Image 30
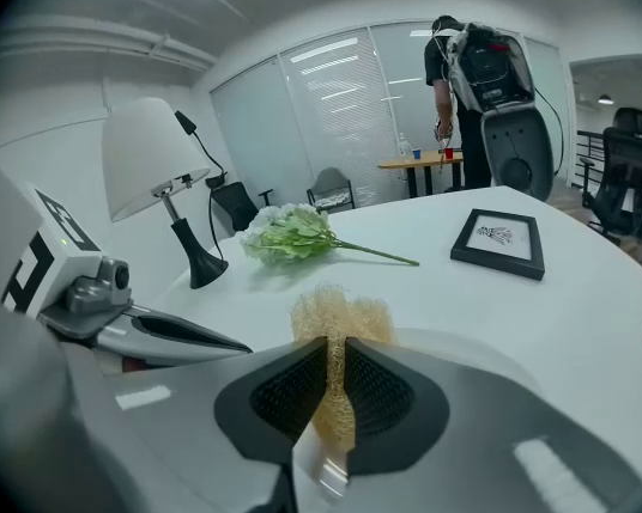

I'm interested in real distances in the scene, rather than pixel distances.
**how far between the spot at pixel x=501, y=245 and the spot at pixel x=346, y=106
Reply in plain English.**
approx 2.291 meters

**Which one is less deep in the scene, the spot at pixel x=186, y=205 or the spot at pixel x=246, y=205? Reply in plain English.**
The spot at pixel x=186, y=205, by the look of it.

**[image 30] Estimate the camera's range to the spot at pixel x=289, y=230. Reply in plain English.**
0.278 meters, roughly.

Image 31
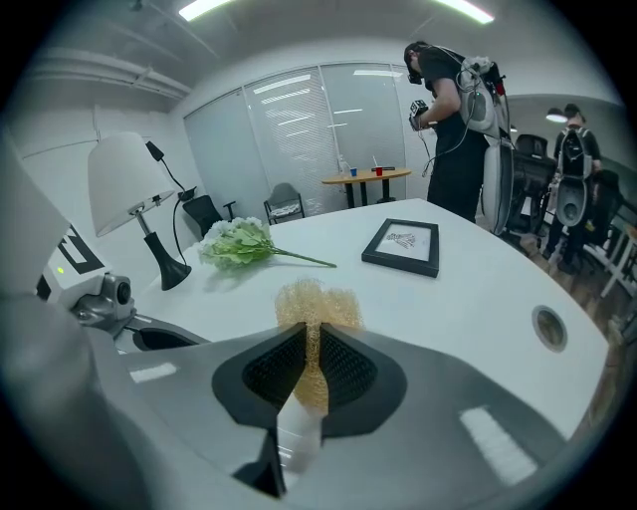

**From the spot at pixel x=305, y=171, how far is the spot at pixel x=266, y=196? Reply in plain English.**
roughly 0.695 meters

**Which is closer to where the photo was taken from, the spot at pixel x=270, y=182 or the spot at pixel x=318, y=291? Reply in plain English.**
The spot at pixel x=318, y=291 is closest.

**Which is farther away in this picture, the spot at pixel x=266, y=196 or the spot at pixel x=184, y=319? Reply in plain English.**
The spot at pixel x=266, y=196 is more distant.

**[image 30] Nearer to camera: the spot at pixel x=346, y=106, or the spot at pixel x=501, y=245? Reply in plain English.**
The spot at pixel x=501, y=245 is closer to the camera.

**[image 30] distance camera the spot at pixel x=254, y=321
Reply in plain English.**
Its depth is about 0.211 meters.

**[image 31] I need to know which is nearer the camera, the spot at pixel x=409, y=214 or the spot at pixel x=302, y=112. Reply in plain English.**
It's the spot at pixel x=409, y=214.

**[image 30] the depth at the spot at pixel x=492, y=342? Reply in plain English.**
Somewhere near 0.099 meters.

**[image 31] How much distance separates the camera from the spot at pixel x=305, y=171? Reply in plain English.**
2.022 meters from the camera.

